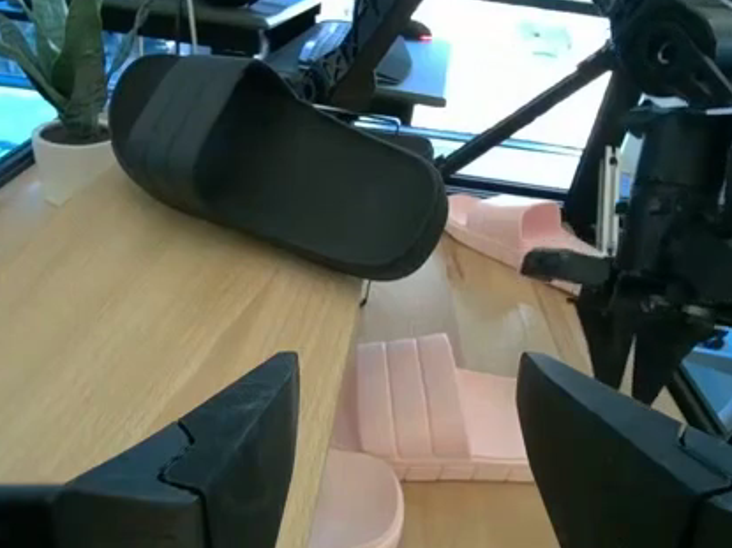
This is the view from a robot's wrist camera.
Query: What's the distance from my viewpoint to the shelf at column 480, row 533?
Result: The camera is 14 in from the shelf at column 480, row 533.
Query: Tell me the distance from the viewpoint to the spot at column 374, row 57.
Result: I'd say 25 in.
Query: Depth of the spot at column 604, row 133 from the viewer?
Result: The camera is 29 in from the spot at column 604, row 133.
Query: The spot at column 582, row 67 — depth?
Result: I'd say 27 in.
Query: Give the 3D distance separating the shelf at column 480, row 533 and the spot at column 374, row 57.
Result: They're about 20 in apart.
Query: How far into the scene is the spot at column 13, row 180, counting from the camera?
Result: The camera is 27 in from the spot at column 13, row 180.
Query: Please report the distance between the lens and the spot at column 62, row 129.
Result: Roughly 25 in from the viewpoint.
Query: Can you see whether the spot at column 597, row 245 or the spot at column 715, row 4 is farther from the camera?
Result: The spot at column 597, row 245 is farther.
